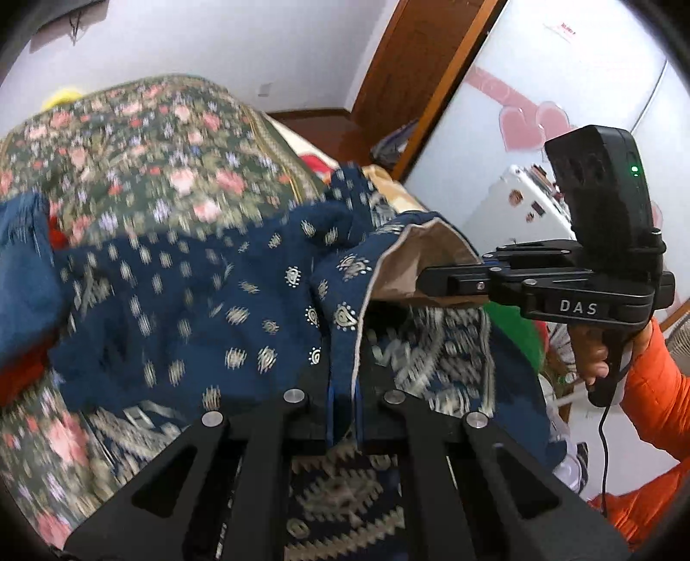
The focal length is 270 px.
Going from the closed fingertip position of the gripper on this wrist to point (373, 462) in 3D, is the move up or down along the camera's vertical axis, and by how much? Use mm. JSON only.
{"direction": "down", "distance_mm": 77}

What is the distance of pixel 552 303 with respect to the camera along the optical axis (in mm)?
93

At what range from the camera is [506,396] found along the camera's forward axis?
0.621ft

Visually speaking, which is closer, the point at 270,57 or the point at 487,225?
the point at 487,225

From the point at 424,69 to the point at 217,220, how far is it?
6.107 feet

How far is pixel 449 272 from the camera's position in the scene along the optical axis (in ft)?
0.485

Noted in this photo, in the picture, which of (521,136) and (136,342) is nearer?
(136,342)

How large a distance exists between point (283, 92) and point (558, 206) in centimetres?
171.4

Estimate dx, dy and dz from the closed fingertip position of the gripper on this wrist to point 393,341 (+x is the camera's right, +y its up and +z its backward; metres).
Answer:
(0.040, -0.016, -0.081)

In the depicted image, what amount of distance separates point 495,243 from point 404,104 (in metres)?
1.381

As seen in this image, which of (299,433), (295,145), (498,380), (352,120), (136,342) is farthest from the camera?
(352,120)

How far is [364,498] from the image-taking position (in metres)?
0.114

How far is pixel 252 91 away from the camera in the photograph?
4.188 ft

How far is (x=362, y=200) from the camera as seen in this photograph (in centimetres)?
30.7

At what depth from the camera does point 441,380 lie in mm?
187

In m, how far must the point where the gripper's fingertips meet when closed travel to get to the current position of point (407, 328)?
0.114

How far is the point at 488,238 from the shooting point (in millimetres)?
817

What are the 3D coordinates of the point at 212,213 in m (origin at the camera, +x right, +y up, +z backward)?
(-0.157, 0.078, -0.281)

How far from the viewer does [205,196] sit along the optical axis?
29.0 cm

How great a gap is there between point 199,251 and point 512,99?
1184mm

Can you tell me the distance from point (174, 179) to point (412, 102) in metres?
1.823

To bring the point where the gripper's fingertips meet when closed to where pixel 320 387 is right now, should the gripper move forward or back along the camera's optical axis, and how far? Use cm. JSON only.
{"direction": "back", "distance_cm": 4.8}

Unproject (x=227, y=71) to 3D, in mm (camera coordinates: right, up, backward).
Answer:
(-652, 1154, -1039)

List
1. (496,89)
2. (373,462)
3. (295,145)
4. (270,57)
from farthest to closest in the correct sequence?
(270,57)
(496,89)
(295,145)
(373,462)

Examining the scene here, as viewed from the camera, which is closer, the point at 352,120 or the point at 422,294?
the point at 422,294

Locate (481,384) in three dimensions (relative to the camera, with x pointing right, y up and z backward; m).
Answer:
(0.117, -0.091, -0.193)

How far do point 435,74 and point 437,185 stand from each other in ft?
3.107
